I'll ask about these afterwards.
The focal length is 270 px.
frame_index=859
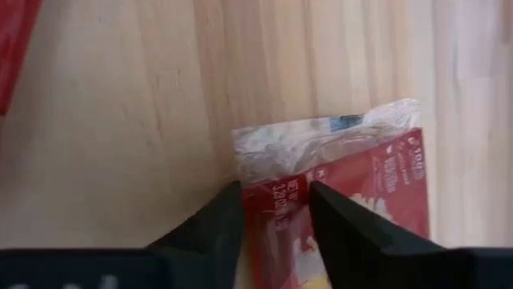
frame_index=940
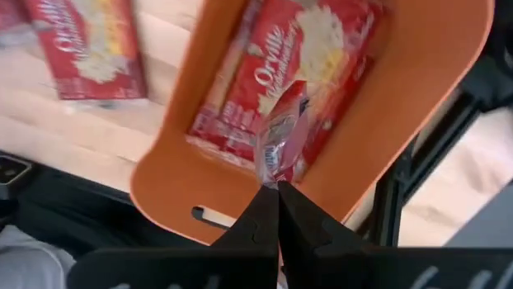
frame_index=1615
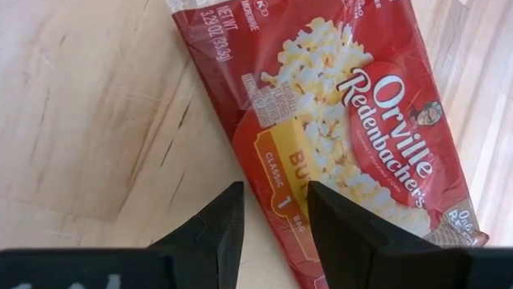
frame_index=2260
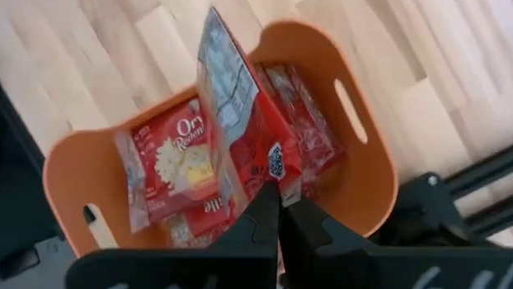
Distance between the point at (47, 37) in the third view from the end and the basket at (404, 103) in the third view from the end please 371 millimetres
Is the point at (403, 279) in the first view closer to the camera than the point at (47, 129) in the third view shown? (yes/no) yes
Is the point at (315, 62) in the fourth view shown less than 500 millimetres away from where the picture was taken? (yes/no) yes
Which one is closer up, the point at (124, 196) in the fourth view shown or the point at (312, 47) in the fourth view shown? the point at (312, 47) in the fourth view shown
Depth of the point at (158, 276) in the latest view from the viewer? 34 millimetres
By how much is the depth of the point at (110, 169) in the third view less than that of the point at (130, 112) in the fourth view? 242 millimetres
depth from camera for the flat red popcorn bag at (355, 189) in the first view 122 millimetres
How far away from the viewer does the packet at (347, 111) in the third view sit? 113 millimetres
